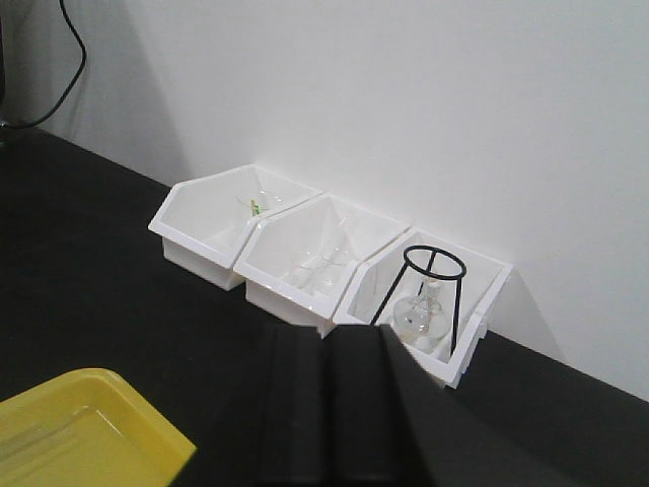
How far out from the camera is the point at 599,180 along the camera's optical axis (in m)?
0.636

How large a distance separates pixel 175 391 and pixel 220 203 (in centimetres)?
37.7

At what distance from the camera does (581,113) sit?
0.625 m

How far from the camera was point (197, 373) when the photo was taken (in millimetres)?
568

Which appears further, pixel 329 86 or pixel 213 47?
pixel 213 47

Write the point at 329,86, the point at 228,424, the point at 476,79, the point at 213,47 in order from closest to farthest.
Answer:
1. the point at 228,424
2. the point at 476,79
3. the point at 329,86
4. the point at 213,47

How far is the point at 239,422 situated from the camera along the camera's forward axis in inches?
3.22

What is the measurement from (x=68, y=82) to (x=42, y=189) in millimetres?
312

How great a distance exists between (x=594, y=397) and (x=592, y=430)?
7.1 centimetres

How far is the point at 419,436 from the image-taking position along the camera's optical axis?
0.073 meters

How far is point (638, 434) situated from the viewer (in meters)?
0.616

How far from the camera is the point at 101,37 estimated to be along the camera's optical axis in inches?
39.91

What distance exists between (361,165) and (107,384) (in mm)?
482

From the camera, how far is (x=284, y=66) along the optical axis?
820 millimetres

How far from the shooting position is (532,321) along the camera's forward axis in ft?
2.400

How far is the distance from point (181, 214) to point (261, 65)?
0.940 ft

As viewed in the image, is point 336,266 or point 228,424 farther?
point 336,266

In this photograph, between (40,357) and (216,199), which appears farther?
(216,199)

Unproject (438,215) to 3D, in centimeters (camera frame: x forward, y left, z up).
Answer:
(75.9, -17.5, 2.0)

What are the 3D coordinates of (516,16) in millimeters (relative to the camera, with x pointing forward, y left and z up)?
(631, -242, 266)

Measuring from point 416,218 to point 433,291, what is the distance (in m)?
0.163

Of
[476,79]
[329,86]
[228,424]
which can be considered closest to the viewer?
[228,424]

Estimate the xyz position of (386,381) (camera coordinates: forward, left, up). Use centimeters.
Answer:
(9.5, -1.2, -2.9)
